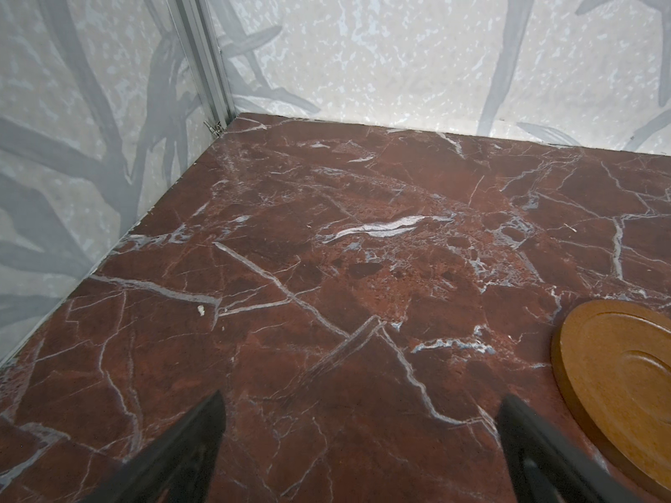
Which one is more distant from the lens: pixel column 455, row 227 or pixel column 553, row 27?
pixel column 553, row 27

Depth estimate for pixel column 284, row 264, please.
23.4 cm

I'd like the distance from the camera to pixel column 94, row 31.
28.3 cm

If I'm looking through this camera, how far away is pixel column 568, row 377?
15.4 cm

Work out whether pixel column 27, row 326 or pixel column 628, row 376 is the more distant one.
pixel column 27, row 326

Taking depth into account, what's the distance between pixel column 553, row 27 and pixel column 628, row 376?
35.5 cm

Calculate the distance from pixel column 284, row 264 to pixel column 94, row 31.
27.4 cm

